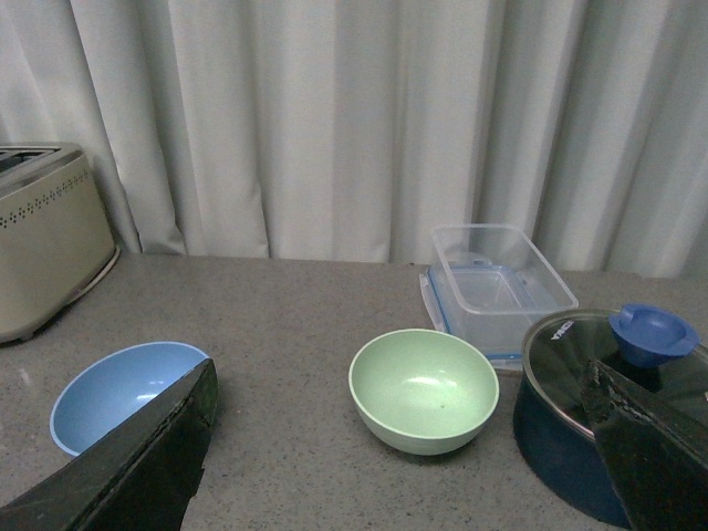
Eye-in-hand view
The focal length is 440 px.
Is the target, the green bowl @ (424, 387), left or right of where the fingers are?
right
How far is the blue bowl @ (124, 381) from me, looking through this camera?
about 42.4 centimeters
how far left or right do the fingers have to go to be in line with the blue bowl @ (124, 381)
left 23.2 centimeters
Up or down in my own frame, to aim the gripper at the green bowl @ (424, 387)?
down
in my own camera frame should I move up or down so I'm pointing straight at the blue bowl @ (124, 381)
down
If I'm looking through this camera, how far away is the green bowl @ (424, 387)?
about 44.4 centimeters
